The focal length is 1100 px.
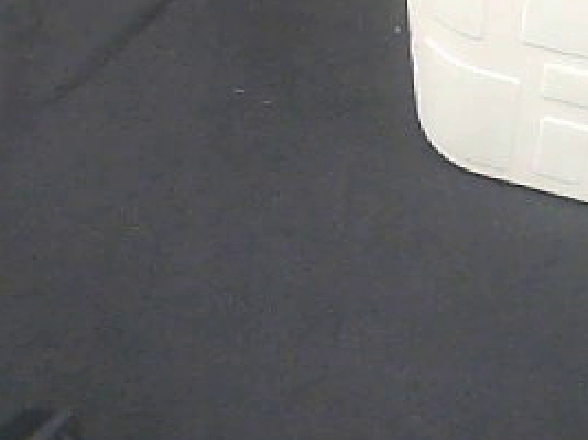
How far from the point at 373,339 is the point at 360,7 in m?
0.15

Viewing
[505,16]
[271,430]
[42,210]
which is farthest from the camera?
[42,210]

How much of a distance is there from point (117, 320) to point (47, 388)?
31mm

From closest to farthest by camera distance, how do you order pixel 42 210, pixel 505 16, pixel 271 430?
pixel 505 16, pixel 271 430, pixel 42 210

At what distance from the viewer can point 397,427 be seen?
346 mm

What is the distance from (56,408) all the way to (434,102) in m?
0.16

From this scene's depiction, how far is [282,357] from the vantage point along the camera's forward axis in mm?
363

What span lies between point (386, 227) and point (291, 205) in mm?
35

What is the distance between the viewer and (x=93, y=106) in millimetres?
426

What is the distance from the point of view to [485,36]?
1.060 ft

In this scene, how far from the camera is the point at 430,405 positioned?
349mm

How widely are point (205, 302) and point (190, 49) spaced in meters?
0.11

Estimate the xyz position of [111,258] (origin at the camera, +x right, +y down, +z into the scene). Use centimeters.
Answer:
(-6.2, 1.3, 38.9)

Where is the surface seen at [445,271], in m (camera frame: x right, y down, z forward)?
(0.052, 0.018, 0.374)

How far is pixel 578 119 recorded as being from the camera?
0.34 meters

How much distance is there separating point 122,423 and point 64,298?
0.168 feet

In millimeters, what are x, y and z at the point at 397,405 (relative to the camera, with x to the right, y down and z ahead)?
(33, 59, 350)

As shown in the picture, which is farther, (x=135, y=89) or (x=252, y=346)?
(x=135, y=89)

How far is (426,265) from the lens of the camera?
377mm

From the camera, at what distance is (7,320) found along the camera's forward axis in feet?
1.24

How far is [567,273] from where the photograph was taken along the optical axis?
0.37m

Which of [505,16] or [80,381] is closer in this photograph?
[505,16]

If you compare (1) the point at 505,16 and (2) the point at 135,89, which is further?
(2) the point at 135,89
